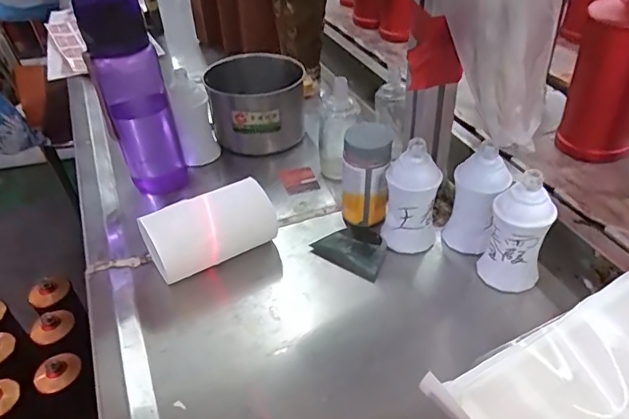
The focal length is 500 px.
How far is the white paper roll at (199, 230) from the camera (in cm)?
53.0
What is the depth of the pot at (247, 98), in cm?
71.1
